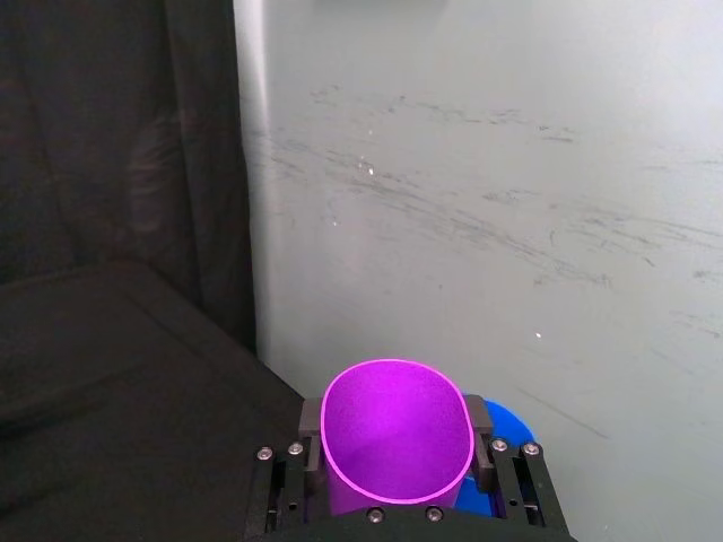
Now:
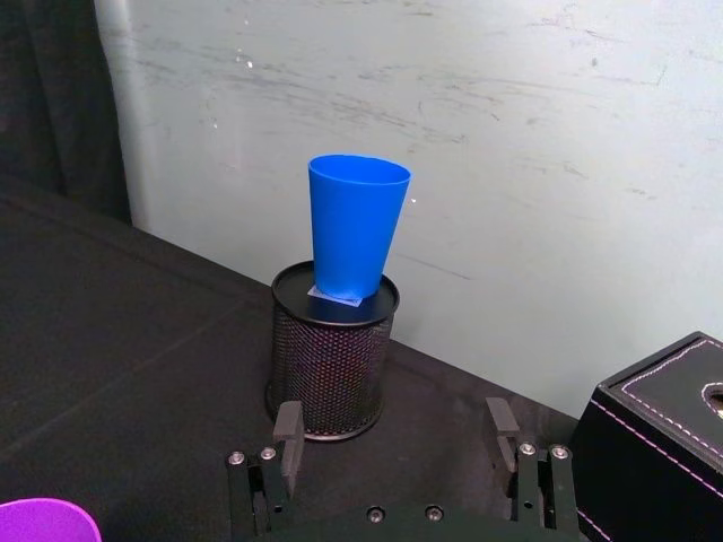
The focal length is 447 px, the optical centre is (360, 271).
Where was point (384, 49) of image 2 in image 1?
[513, 171]
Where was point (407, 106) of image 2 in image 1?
[536, 234]
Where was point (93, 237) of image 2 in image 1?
[204, 360]
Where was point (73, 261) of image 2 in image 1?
[182, 392]
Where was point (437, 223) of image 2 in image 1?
[567, 365]
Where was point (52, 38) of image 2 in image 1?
[200, 150]
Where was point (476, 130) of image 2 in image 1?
[622, 272]
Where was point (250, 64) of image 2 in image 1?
[371, 172]
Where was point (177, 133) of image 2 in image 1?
[301, 225]
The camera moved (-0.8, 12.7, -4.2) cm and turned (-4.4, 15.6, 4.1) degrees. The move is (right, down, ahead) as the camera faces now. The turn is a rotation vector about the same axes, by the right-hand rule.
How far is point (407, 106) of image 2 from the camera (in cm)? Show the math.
Match in image 1: (536, 234)
Lens distortion: small
With the camera's turn undone = (536, 234) rotated by (4.4, -15.6, -4.1) degrees = (403, 195)
Shift in y = 195 - 106 = 89 px
Pixels from centre = 195 - 271 = -76 px
Depth = (focal length * move down - pixels from centre * move ahead) / shift = (447 * 12.7 - (-76) * (-4.2)) / 89 = (5676.9 - 319.2) / 89 = 5357.7 / 89 = 60.2 cm
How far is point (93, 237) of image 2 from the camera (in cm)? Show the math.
Match in image 1: (204, 360)
Lens distortion: small
With the camera's turn undone = (204, 360) rotated by (4.4, -15.6, -4.1) degrees = (60, 352)
Shift in y = 352 - 237 = 115 px
Pixels from centre = 352 - 271 = 81 px
Depth = (focal length * move down - pixels from centre * move ahead) / shift = (447 * 12.7 - 81 * (-4.2)) / 115 = (5676.9 - (-340.2)) / 115 = 6017.1 / 115 = 52.3 cm
